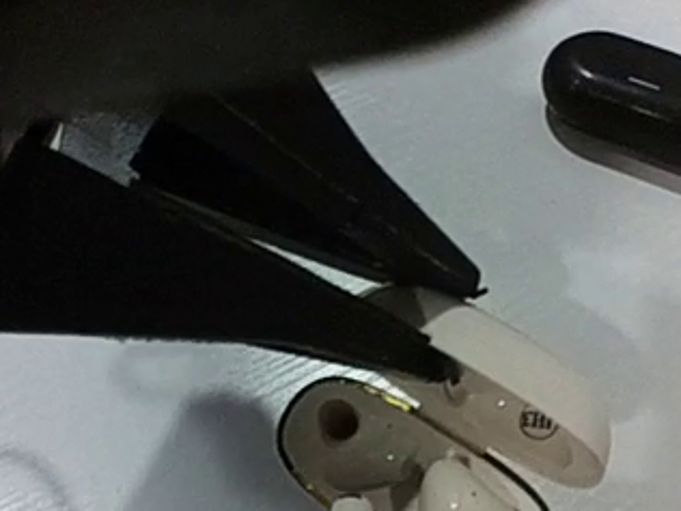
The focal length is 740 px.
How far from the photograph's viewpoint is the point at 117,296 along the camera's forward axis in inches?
3.15

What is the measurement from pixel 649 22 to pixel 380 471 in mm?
214

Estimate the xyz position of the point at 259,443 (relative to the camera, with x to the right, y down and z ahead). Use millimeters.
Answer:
(-21, 48, 184)

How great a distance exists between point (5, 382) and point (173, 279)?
5.91 inches

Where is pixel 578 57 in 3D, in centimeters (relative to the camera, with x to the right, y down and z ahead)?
(7.3, -6.2, 21.5)

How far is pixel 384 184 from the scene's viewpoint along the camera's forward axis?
106mm

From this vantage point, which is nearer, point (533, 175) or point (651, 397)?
point (651, 397)

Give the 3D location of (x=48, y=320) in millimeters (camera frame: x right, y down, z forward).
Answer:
(-31, 7, 75)

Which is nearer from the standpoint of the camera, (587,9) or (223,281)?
(223,281)

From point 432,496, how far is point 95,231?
0.074 meters

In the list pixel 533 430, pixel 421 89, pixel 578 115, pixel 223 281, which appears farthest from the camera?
pixel 421 89

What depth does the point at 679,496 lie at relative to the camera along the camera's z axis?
0.518ft

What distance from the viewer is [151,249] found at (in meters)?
0.083

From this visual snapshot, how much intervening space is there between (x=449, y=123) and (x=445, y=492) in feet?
0.478

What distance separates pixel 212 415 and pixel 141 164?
0.328 feet

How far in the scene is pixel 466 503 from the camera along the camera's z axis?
0.118 metres

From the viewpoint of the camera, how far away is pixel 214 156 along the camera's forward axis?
0.321 feet

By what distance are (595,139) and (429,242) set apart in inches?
5.42

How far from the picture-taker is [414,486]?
4.89 inches

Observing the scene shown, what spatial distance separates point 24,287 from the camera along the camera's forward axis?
73mm

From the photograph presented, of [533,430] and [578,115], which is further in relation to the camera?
[578,115]

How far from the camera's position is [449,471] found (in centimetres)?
12.1

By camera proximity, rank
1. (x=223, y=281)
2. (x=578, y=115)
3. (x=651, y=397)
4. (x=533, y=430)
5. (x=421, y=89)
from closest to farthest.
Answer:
(x=223, y=281) < (x=533, y=430) < (x=651, y=397) < (x=578, y=115) < (x=421, y=89)
